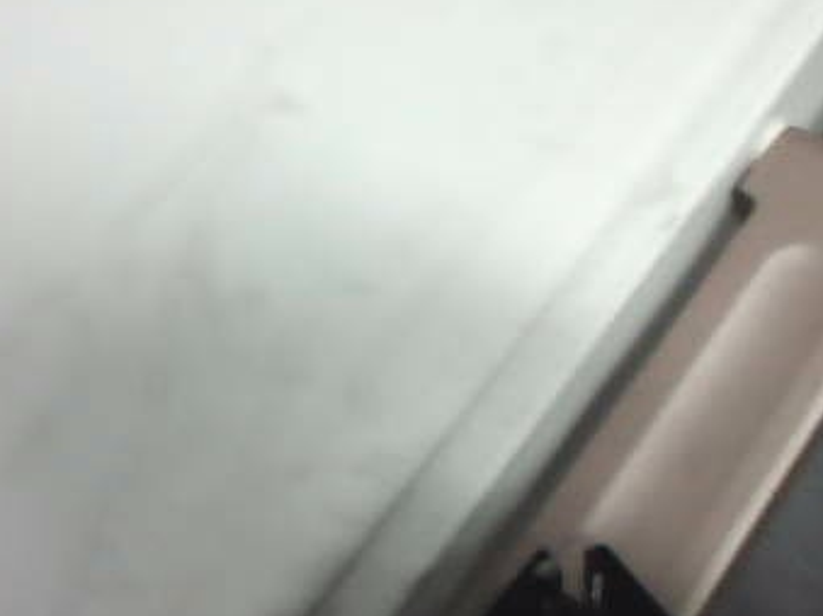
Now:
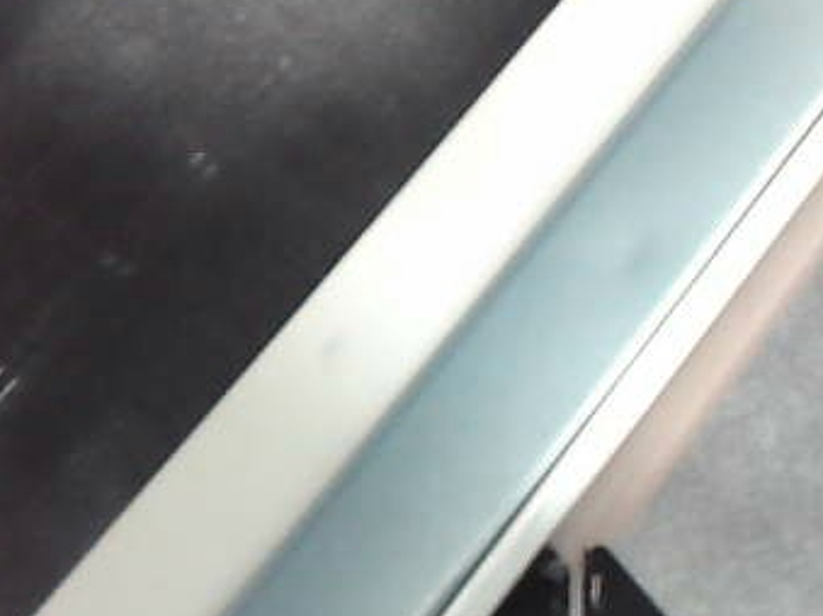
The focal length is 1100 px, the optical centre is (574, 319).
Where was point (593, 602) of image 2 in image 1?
on the gripper
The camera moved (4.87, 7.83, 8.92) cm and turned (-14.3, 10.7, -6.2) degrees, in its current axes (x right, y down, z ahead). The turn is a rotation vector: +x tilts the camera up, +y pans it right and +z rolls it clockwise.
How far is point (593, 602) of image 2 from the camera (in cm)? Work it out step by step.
In image 1: it moves with the camera, so can't triangulate
Depth ≈ 10.6 cm
